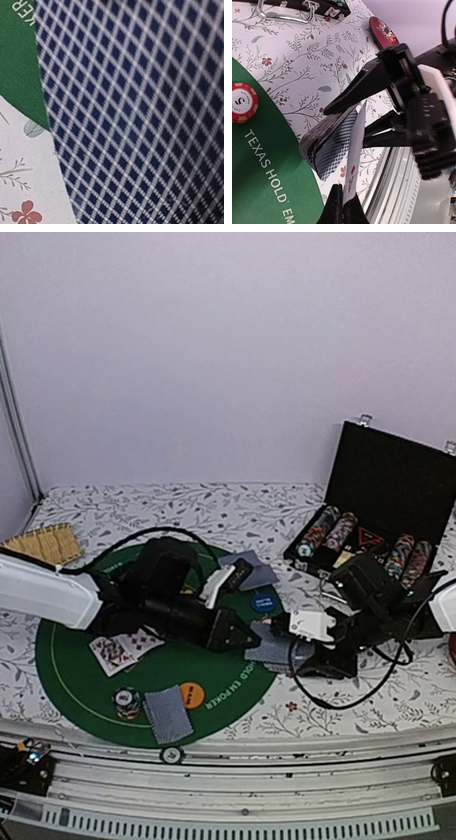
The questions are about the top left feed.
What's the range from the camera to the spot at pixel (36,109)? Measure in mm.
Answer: 142 millimetres
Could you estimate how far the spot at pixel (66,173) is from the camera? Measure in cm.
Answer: 7.9 centimetres
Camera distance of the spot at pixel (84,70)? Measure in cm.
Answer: 5.9 centimetres
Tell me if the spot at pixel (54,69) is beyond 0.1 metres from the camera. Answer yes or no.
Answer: no
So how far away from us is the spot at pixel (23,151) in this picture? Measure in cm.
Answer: 13.9 centimetres
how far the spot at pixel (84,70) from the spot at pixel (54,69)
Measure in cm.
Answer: 0.9 centimetres
